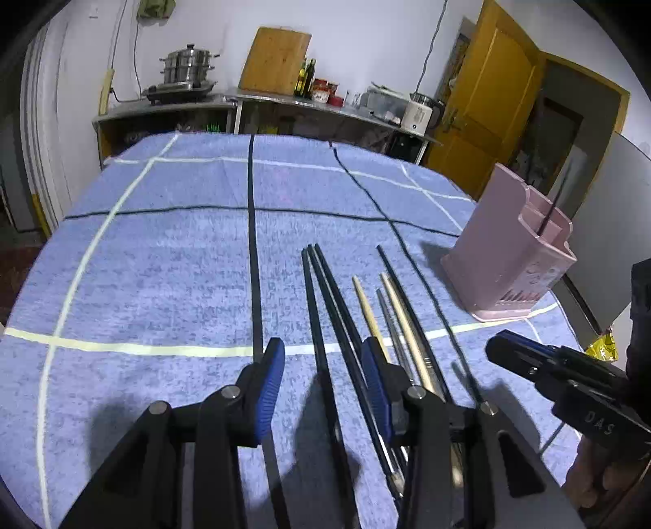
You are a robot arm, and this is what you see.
**Question:** What's the camera's distance to point column 473, row 167 (centimeters)? Leave out the unit.
**Answer:** 143.5

**Question:** Which is further into the scene, point column 117, row 217 or point column 279, row 166?
**Answer:** point column 279, row 166

**Question:** Depth to point column 439, row 193, please. In centimeters, please. Leave out the unit.
**Answer:** 46.8

**Question:** the depth at point column 348, row 440 (centimeters)? Leave out the unit.
**Answer:** 12.3

**Question:** Distance of point column 455, row 219 from the lens (centimeters)? Leave out the unit.
**Answer:** 38.9

**Question:** Depth estimate for point column 372, row 276, please. In centimeters, please. Leave out the unit.
**Answer:** 22.5

**Question:** How far is point column 372, row 276 to point column 455, row 219 (centimeters)? Leave out the unit.
**Answer:** 27.1

